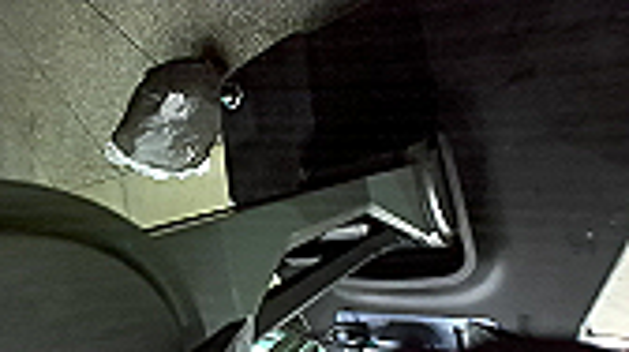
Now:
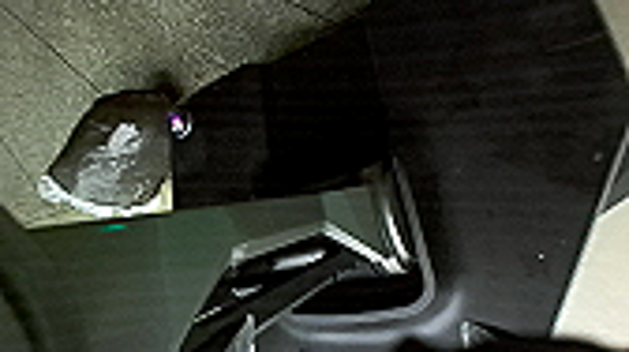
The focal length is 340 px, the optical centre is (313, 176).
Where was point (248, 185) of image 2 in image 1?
[296, 156]
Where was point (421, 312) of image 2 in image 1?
[461, 282]
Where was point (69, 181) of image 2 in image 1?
[130, 147]
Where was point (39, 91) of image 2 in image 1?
[96, 59]
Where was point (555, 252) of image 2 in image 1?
[605, 230]
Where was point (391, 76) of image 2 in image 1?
[441, 47]
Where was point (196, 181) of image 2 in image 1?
[246, 151]
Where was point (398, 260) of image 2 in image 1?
[439, 234]
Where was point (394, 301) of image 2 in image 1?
[436, 271]
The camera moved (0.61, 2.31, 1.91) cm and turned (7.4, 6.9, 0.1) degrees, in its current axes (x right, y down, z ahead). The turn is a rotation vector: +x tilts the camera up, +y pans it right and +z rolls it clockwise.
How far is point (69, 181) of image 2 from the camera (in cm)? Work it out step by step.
Same point in image 1: (130, 147)
Lens distortion: small
With the camera's turn undone = (130, 147) rotated by (-7.4, -6.9, -0.1) degrees = (74, 191)
Shift in y = 191 - 181 = 10 px
Pixels from centre = 191 - 176 = 15 px
Depth = (focal length * move down - pixels from centre * move ahead) / shift = (340 * 2.31 - 15 * 1.91) / 10 = (785.4 - 28.65) / 10 = 756.75 / 10 = 75.7 cm
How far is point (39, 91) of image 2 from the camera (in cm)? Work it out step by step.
Same point in image 1: (96, 59)
Lens distortion: small
With the camera's turn undone = (96, 59) rotated by (-7.4, -6.9, -0.1) degrees = (43, 99)
Shift in y = 99 - 91 = 8 px, too small to triangulate
Estimated depth ~ 139.1 cm
